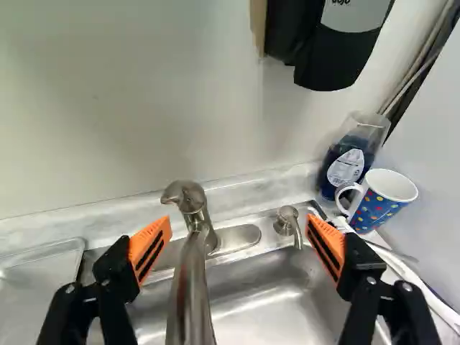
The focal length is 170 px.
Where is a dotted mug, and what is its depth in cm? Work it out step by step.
Position in the image: (385, 190)
Edges: (363, 178), (391, 217)
Size in the image = sqrt((391 - 363)^2 + (217 - 178)^2) = 48 px
True size ≈ 9.2 cm
Distance = focal length * true size / size in the image = 170 * 9.2 / 48 = 32.6 cm
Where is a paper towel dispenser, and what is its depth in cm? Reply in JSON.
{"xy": [325, 37], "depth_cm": 17.4}
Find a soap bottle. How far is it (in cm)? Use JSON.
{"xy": [361, 134], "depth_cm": 32.1}
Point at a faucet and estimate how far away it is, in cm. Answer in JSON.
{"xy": [189, 325], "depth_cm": 13.7}
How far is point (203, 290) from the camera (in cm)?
16.1
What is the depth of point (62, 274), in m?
0.342
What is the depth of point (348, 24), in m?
0.168
